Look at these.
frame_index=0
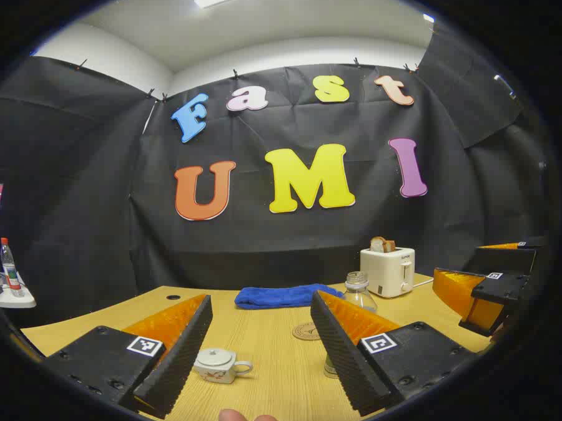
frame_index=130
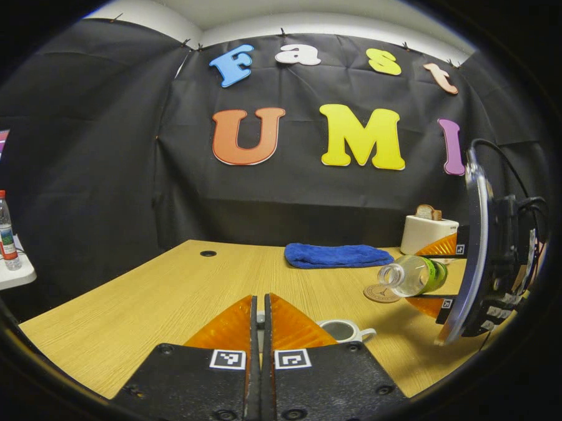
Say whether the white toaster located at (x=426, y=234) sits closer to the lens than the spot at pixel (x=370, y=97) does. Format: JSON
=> {"result": true}
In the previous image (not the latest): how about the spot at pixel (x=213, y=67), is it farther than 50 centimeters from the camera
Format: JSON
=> {"result": true}
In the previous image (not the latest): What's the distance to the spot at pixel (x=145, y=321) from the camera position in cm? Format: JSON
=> {"result_cm": 7.7}
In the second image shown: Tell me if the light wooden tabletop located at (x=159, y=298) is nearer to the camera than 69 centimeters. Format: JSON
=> {"result": true}
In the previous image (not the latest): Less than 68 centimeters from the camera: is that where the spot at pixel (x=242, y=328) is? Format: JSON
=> {"result": true}
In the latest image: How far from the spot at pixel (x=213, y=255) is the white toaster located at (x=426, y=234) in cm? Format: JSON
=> {"result_cm": 69.0}
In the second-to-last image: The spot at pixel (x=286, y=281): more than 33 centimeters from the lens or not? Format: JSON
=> {"result": true}
